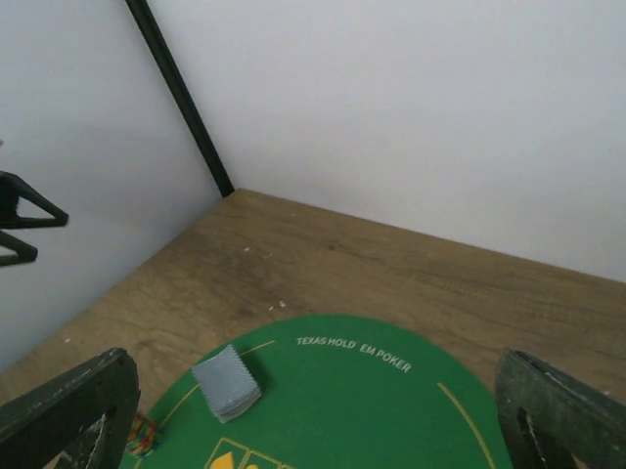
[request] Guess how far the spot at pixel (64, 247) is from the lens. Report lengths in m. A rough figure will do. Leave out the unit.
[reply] 0.77
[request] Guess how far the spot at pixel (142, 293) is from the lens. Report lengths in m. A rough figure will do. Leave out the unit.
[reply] 0.75
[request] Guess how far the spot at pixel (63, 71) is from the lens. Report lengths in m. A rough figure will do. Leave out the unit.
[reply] 0.70
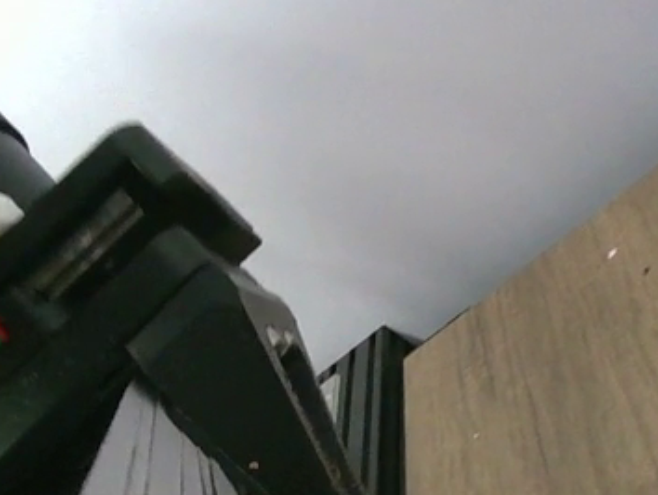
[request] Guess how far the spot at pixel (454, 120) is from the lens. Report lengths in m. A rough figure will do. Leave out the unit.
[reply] 0.58
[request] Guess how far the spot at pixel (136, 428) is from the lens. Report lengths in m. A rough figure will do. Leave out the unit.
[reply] 0.11
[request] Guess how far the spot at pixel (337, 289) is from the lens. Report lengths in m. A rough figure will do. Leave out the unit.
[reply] 0.68
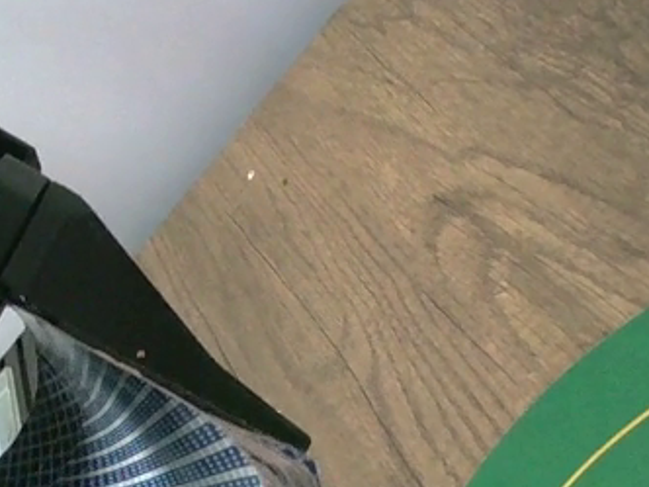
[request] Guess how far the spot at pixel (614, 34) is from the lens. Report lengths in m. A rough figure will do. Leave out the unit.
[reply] 0.40
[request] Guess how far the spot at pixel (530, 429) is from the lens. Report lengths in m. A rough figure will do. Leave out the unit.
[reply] 0.33
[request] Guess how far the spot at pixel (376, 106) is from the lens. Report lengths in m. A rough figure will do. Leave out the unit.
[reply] 0.50
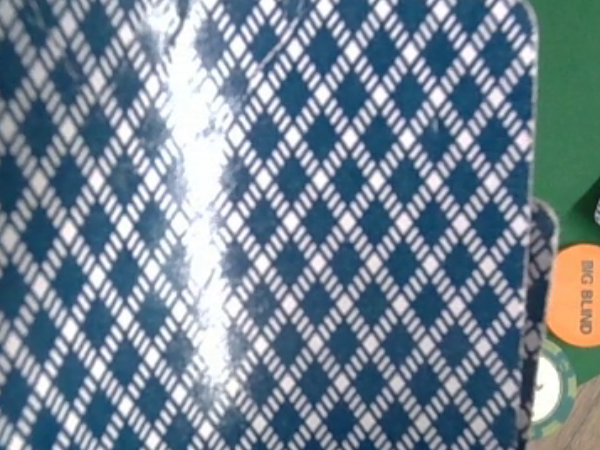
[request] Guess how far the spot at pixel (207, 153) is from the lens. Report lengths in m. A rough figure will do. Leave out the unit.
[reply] 0.05
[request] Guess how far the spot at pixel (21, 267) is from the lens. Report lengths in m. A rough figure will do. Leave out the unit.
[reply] 0.05
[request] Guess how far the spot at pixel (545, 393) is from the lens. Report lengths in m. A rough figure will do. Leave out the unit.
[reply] 0.25
